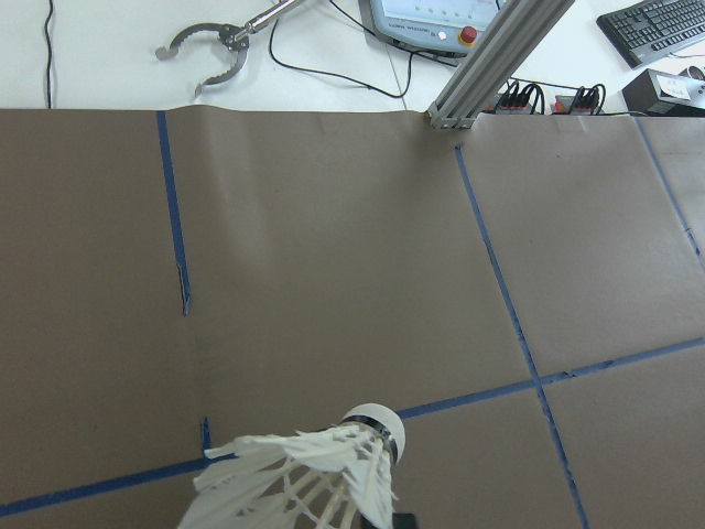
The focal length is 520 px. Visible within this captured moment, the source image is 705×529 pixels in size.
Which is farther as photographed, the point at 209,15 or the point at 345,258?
the point at 209,15

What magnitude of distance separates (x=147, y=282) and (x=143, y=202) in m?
0.093

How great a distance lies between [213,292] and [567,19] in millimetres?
1009

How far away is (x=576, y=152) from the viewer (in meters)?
0.808

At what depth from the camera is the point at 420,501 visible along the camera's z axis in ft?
1.766

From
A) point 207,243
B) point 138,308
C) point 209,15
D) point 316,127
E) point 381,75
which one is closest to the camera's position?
point 138,308

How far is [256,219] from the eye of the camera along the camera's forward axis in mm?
598

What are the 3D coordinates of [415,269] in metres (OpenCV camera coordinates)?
(0.080, -0.004, 0.641)

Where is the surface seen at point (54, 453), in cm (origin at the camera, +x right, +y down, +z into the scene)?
(-26.3, 16.1, 45.7)

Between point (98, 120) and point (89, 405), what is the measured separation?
1.032 ft

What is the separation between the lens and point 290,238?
0.603 metres

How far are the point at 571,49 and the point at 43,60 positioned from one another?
0.972m

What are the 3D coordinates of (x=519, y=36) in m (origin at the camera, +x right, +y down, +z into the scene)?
(0.188, -0.263, 0.576)

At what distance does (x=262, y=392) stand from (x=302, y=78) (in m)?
0.521

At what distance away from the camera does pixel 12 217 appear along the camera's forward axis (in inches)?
20.33

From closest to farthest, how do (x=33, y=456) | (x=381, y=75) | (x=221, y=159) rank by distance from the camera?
(x=33, y=456)
(x=221, y=159)
(x=381, y=75)

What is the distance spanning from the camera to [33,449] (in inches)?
17.83

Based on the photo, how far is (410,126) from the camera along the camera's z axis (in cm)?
72.2

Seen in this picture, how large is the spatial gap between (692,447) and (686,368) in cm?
10.8

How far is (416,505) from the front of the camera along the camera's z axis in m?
0.536

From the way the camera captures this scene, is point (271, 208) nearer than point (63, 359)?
No

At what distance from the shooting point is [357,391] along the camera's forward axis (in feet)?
1.842

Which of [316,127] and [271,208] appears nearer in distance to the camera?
[271,208]
